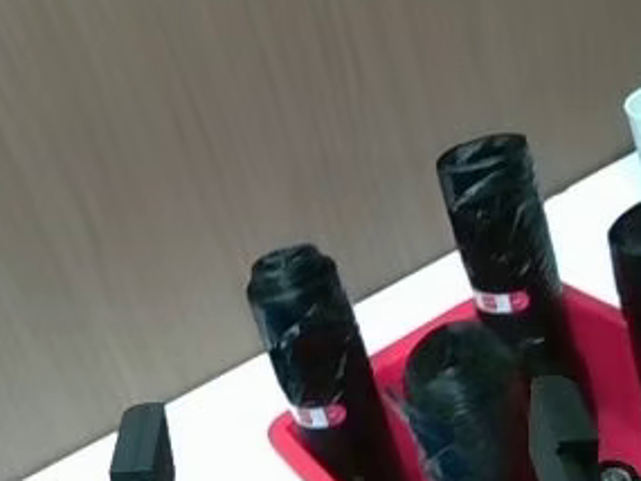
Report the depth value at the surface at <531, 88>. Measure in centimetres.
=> Approximately 67.2 cm.
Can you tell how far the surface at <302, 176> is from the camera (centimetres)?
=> Approximately 60.8 cm.
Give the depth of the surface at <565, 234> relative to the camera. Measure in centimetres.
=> Approximately 66.2 cm.
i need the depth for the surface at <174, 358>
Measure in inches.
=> Approximately 23.9 in.
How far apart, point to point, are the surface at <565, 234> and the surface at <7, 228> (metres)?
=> Approximately 0.391 m.
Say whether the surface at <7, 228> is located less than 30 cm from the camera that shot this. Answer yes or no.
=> No.
